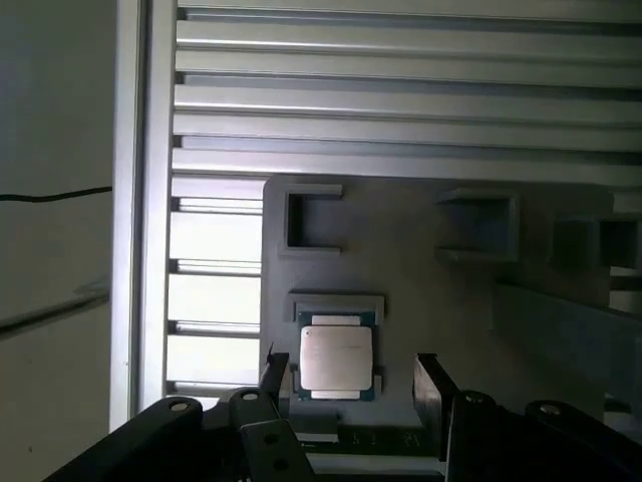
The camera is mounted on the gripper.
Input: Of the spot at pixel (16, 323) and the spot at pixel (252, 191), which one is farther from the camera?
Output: spot at pixel (16, 323)
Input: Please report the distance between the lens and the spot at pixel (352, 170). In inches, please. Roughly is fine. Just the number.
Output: 10
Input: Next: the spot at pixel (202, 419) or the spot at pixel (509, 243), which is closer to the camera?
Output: spot at pixel (202, 419)
